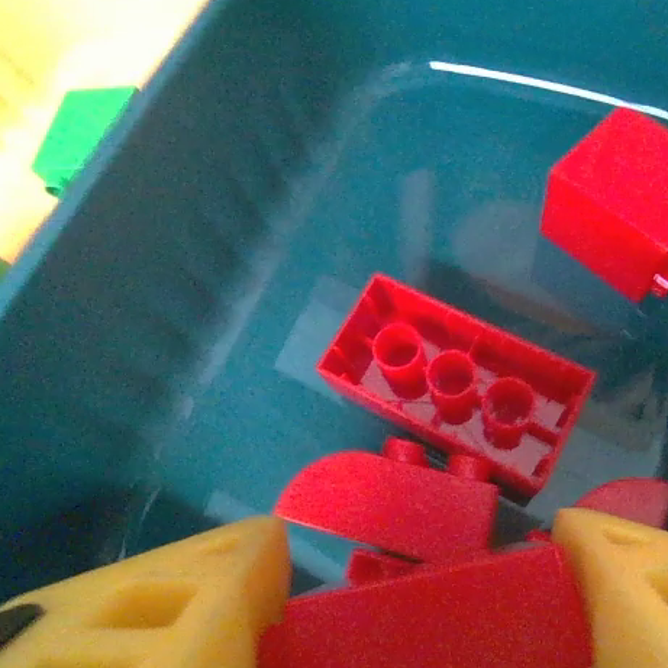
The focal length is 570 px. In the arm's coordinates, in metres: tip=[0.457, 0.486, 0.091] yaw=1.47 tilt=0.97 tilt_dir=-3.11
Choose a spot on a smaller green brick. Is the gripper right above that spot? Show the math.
Smaller green brick: pixel (89, 112)
Where the gripper would land: (447, 565)
Offset right in the picture ≈ -0.125 m
Offset up in the picture ≈ 0.159 m
Picture right, in the arm's axes = (cos(yaw), sin(yaw)) = (cos(1.47), sin(1.47)) = (0.101, 0.995)
Picture up, in the arm's axes = (-sin(yaw), cos(yaw)) = (-0.995, 0.101)
Move = offset right × picture right + offset up × picture up = -0.125 × (0.101, 0.995) + 0.159 × (-0.995, 0.101) = (-0.171, -0.108) m
Target = tip + move = (0.457, 0.486) + (-0.171, -0.108) = (0.286, 0.378) m
Distance to move = √((-0.171)² + (-0.108)²) = 0.202 m
Lined up (within 0.02 m)? 0.202 ≥ 0.02, so no
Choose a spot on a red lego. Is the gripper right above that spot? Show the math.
Red lego: pixel (639, 203)
Where the gripper would land: (447, 565)
Offset right in the picture ≈ 0.056 m
Offset up in the picture ≈ 0.086 m
Picture right, in the arm's axes = (cos(yaw), sin(yaw)) = (cos(1.47), sin(1.47)) = (0.101, 0.995)
Picture up, in the arm's axes = (-sin(yaw), cos(yaw)) = (-0.995, 0.101)
Move = offset right × picture right + offset up × picture up = 0.056 × (0.101, 0.995) + 0.086 × (-0.995, 0.101) = (-0.080, 0.064) m
Target = tip + move = (0.457, 0.486) + (-0.080, 0.064) = (0.377, 0.550) m
Distance to move = √((-0.080)² + 0.064²) = 0.102 m
Lined up (within 0.02 m)? 0.102 ≥ 0.02, so no
